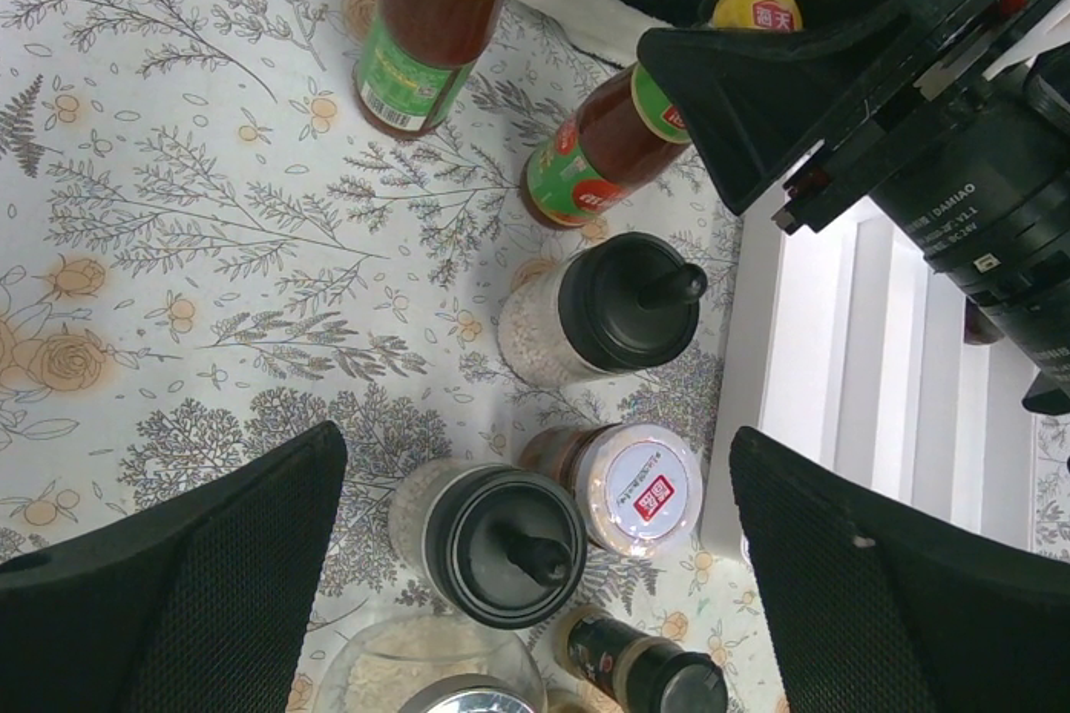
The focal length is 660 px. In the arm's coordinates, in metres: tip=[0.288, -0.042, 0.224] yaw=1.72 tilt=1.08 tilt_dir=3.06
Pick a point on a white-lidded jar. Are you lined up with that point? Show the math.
White-lidded jar: at (624, 466)
Going straight down, the gripper lands at: (379, 448)
Gap right in the picture: about 0.092 m
Gap up in the picture: about -0.008 m
Picture right, in the arm's axes = (cos(yaw), sin(yaw)) = (cos(1.72), sin(1.72)) = (-0.149, 0.989)
Picture up, in the arm's axes = (-sin(yaw), cos(yaw)) = (-0.989, -0.149)
Move = gap right * picture right + gap up * picture up = 0.092 * (-0.149, 0.989) + (-0.008) * (-0.989, -0.149) = (-0.006, 0.092) m
Goal = tip + move = (0.288, -0.042) + (-0.006, 0.092) = (0.282, 0.050) m
Distance to move = sqrt((-0.006)^2 + 0.092^2) = 0.092 m
Lined up (within 0.02 m)? 0.092 >= 0.02, so no
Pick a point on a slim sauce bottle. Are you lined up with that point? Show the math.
Slim sauce bottle: at (439, 11)
Going straight down, the gripper lands at: (379, 448)
Gap right in the picture: about -0.003 m
Gap up in the picture: about 0.173 m
Picture right, in the arm's axes = (cos(yaw), sin(yaw)) = (cos(1.72), sin(1.72)) = (-0.149, 0.989)
Picture up, in the arm's axes = (-sin(yaw), cos(yaw)) = (-0.989, -0.149)
Move = gap right * picture right + gap up * picture up = -0.003 * (-0.149, 0.989) + 0.173 * (-0.989, -0.149) = (-0.171, -0.029) m
Goal = tip + move = (0.288, -0.042) + (-0.171, -0.029) = (0.117, -0.071) m
Distance to move = sqrt((-0.171)^2 + (-0.029)^2) = 0.173 m
Lined up (within 0.02 m)? 0.173 >= 0.02, so no
